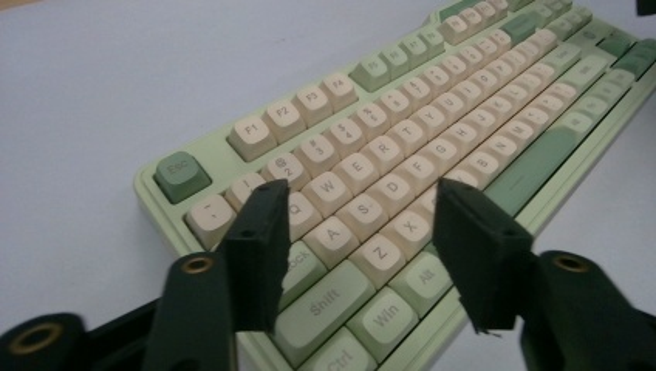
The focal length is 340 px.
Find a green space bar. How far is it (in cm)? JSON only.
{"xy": [522, 178], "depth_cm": 16.6}
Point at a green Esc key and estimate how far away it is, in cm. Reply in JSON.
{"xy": [181, 175], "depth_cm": 14.4}
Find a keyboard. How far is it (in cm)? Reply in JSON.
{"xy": [492, 101], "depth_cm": 19.9}
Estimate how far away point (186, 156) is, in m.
0.148
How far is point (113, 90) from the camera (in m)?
0.230
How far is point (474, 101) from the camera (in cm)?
19.9
